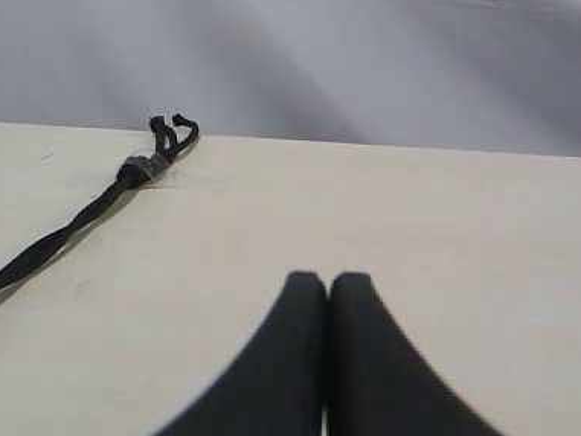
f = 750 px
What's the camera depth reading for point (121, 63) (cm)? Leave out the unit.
120.3
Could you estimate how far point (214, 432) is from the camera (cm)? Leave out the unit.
7.3
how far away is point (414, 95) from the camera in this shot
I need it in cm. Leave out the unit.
106.7
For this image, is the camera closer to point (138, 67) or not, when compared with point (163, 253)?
No.
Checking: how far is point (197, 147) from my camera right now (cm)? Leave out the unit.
77.6
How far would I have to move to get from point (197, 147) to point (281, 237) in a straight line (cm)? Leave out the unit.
21.6
